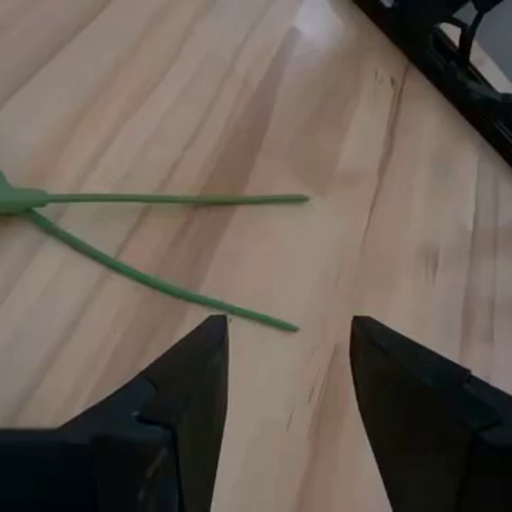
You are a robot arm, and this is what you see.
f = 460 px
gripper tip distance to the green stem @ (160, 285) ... 168mm.
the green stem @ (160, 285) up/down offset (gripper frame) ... Down 49mm.
